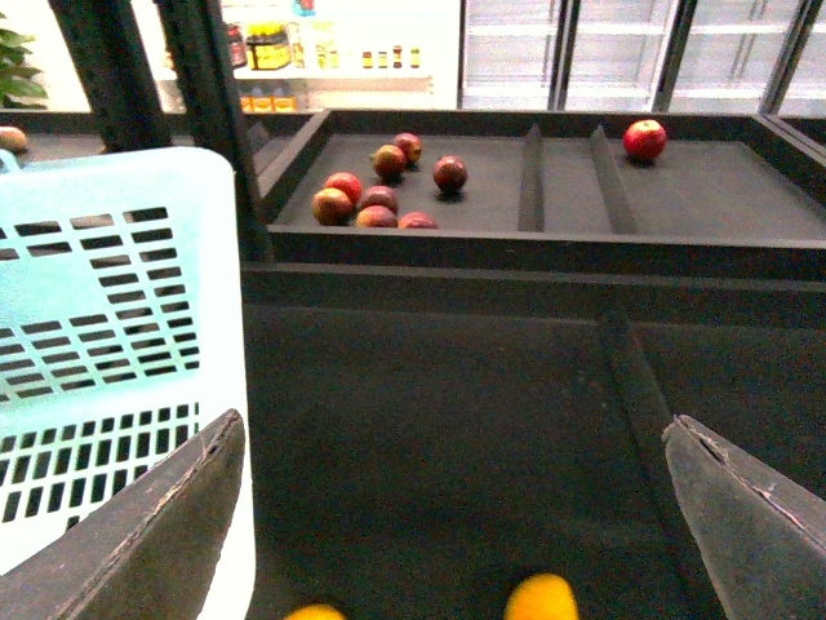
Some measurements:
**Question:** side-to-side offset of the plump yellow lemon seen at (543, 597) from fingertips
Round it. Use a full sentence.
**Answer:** With respect to the gripper tips, the lateral displacement of the plump yellow lemon seen at (543, 597) is 10 centimeters right.

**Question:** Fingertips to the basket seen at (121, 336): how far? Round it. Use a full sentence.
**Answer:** The Euclidean distance from the gripper fingertips to the basket seen at (121, 336) is 34 centimeters.

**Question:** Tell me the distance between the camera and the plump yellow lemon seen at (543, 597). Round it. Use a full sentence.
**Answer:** In this image, the depth of the plump yellow lemon seen at (543, 597) is roughly 42 centimeters.

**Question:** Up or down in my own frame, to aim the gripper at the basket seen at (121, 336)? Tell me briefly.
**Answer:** It's down.

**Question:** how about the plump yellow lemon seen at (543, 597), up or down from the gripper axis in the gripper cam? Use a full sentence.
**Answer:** To aim directly at the plump yellow lemon seen at (543, 597), the end effector must shift, in its own camera frame, down.

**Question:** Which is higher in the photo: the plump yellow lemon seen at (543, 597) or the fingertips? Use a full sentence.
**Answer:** The fingertips are higher in the photo.

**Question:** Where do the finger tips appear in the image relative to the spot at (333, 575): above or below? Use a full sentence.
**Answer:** The finger tips appear above the spot at (333, 575) in the image.

